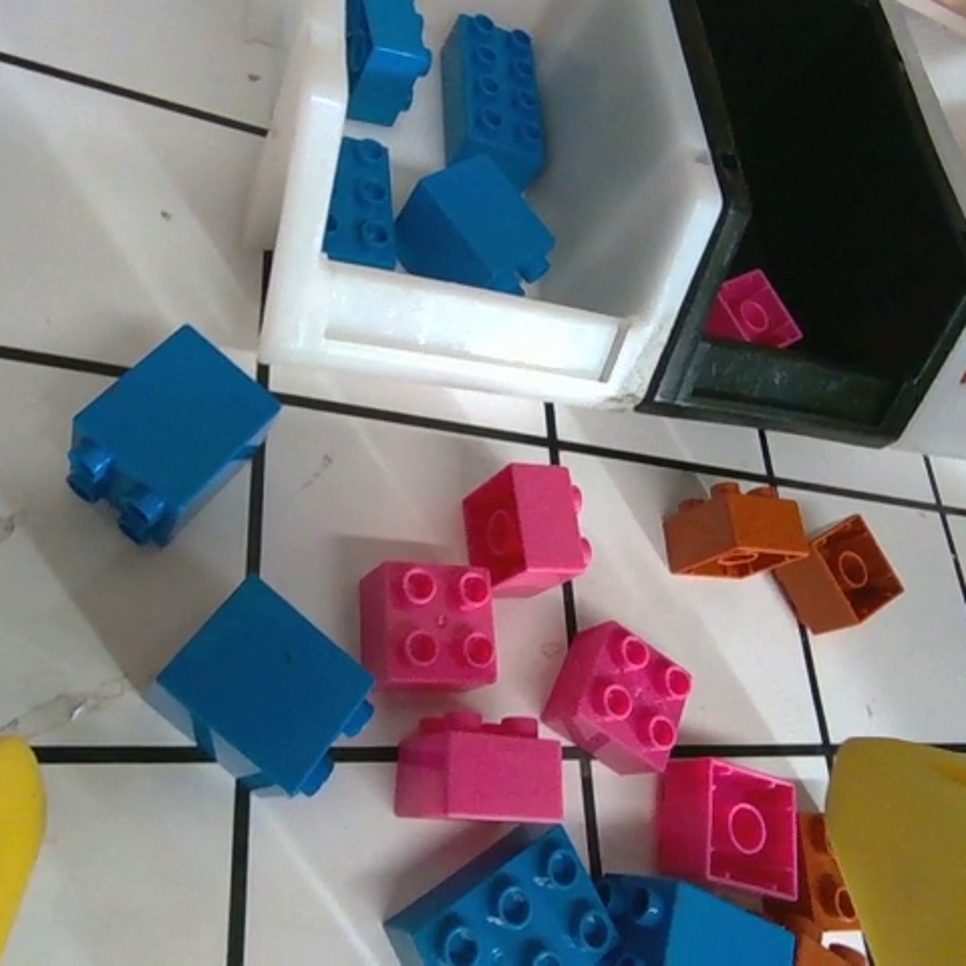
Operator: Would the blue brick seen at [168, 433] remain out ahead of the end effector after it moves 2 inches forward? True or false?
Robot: true
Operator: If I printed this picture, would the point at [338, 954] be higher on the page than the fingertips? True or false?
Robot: False.
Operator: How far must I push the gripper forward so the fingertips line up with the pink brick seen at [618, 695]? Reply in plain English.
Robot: Counting only the direction the gripper points, the pink brick seen at [618, 695] is ahead of the jaw tips by 4.0 inches.
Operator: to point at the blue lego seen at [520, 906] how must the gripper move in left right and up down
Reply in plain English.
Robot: Before approaching the blue lego seen at [520, 906], the arm must first move 0.9 inches right and 4.0 inches down.
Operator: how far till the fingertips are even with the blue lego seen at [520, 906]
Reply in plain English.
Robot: In the pointing direction, the distance still to close between the jaws and the blue lego seen at [520, 906] is 2.2 inches.
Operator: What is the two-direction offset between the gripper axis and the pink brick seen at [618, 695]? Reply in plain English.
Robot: Aligning the claw with the pink brick seen at [618, 695] in gripper coordinates takes 2.1 inches right and 3.0 inches down.
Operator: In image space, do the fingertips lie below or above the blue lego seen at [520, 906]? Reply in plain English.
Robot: In the image, the fingertips are above the blue lego seen at [520, 906].
